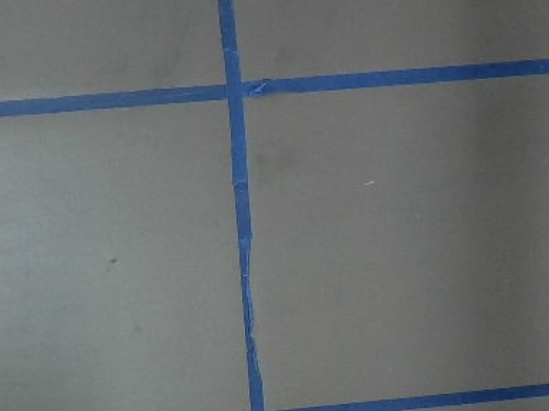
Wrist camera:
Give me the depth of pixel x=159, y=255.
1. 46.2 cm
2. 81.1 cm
1.

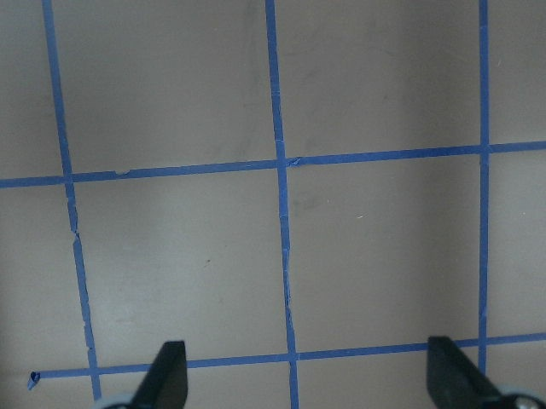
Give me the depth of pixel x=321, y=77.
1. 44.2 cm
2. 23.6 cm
1.

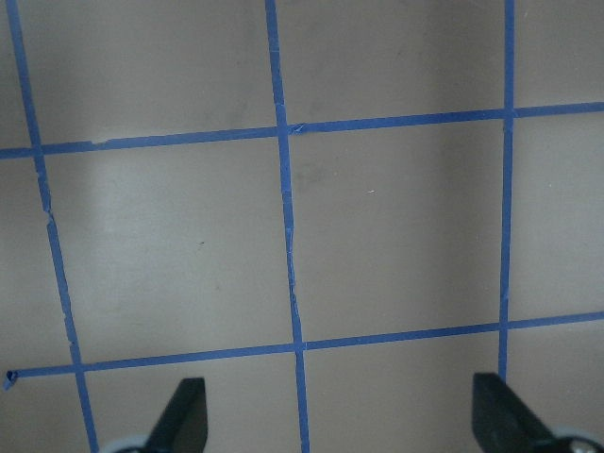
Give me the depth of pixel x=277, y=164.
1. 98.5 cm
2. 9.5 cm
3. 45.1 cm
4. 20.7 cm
3.

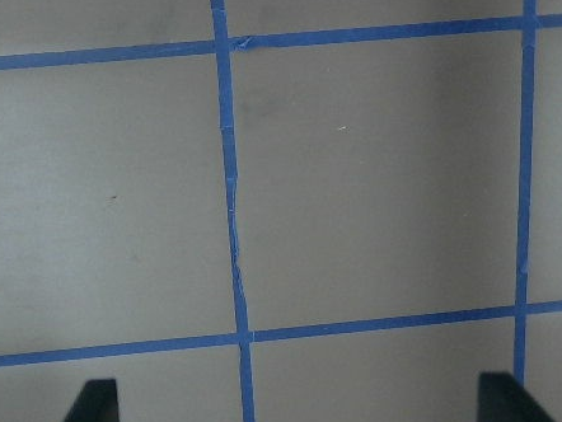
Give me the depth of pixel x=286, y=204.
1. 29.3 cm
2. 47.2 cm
2.

